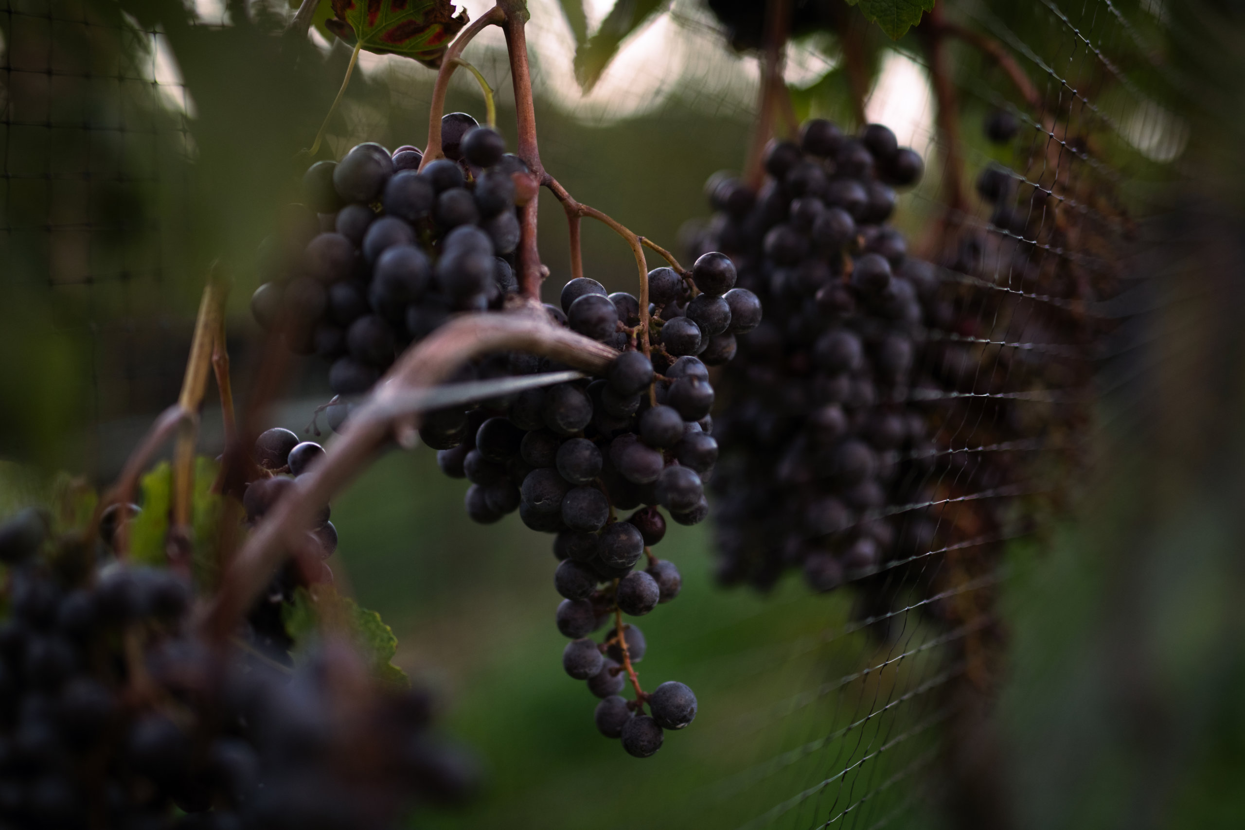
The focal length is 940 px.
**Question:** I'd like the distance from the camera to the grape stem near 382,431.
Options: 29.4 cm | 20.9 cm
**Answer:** 20.9 cm

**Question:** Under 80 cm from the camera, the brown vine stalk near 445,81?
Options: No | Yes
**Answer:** Yes

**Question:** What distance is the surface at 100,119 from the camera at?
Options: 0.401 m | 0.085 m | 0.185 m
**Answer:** 0.401 m

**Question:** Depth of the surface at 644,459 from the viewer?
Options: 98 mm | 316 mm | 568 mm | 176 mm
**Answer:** 316 mm

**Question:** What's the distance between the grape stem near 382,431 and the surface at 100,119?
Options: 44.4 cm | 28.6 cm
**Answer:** 28.6 cm

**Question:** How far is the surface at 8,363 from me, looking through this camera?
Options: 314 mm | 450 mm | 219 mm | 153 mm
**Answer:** 314 mm

